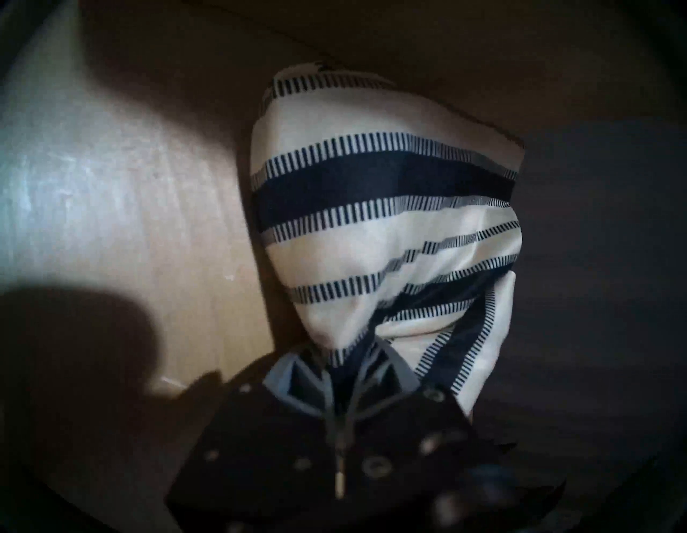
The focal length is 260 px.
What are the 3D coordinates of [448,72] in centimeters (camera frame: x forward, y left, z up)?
(14.9, -7.0, 12.3)

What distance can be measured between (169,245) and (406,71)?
0.17m

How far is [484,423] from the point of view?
2.701 ft

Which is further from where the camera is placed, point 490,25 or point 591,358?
point 591,358

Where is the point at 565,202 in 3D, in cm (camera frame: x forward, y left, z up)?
(60.8, -59.9, 16.5)

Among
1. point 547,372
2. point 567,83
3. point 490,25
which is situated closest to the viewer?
point 490,25

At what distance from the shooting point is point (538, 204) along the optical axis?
64.8 cm

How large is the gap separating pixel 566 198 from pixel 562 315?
320 mm

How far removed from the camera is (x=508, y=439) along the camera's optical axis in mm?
778

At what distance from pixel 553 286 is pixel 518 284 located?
0.311 ft

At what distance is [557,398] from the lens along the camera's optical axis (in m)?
0.67

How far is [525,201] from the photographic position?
66.8cm

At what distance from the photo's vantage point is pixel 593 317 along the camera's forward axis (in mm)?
596

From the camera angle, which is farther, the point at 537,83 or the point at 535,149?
the point at 535,149

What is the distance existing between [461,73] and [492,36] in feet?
0.13

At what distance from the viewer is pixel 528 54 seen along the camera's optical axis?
4.70 inches

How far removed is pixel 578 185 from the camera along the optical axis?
1.903ft

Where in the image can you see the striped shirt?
(386, 223)
